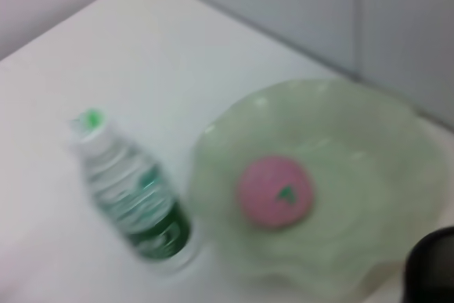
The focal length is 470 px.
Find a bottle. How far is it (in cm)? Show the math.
Position in the image: (130, 189)
Endpoints: (104, 214), (159, 167)
Apparent size = sqrt((159 - 104)**2 + (214 - 167)**2) = 72 px
Actual size ~ 5.4 cm
Depth = focal length * actual size / apparent size = 470 * 5.4 / 72 = 35.2 cm
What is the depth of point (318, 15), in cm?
50.7
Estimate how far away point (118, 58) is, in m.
0.634
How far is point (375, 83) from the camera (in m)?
0.507
